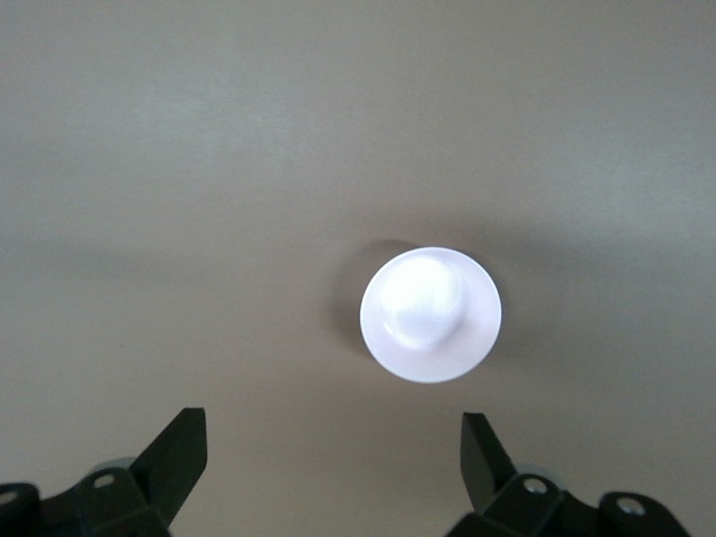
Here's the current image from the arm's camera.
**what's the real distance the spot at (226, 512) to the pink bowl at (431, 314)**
305 millimetres

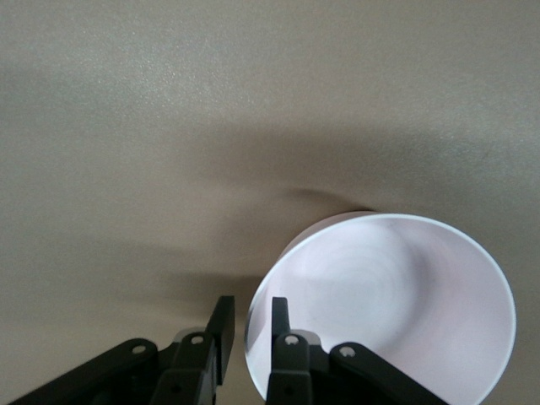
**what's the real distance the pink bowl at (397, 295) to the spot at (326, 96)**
116 millimetres

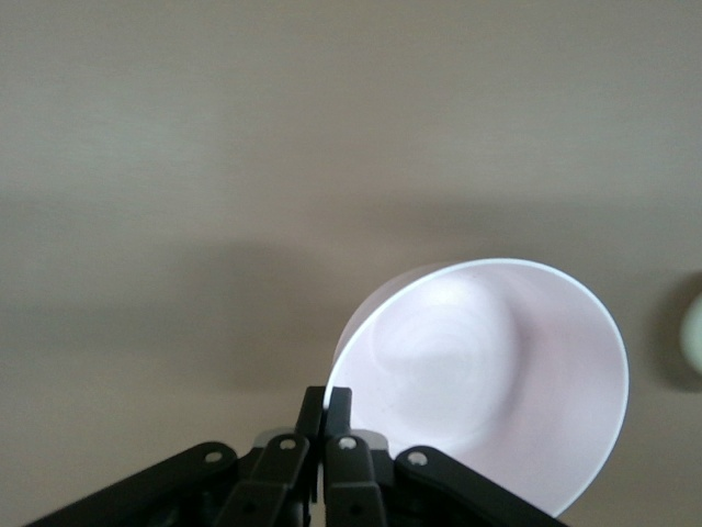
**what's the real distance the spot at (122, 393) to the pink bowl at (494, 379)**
281 millimetres

